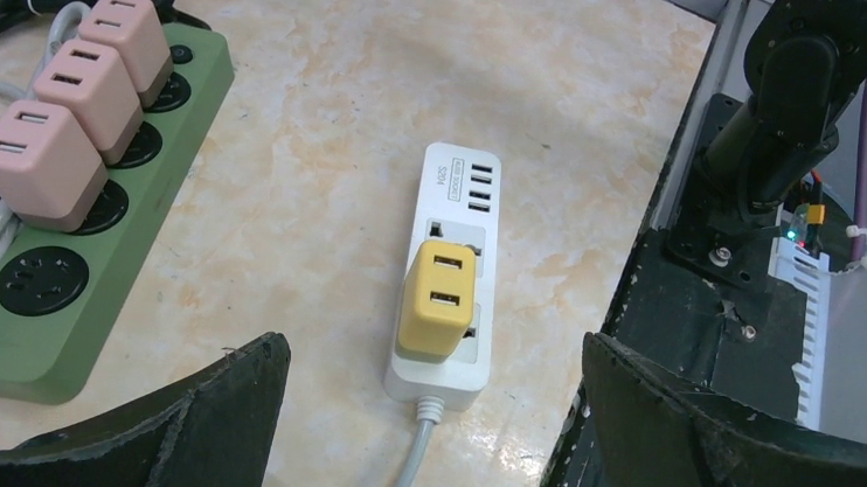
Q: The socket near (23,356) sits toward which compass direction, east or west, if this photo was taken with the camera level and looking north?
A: west
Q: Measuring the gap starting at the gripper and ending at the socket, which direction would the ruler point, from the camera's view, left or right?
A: left
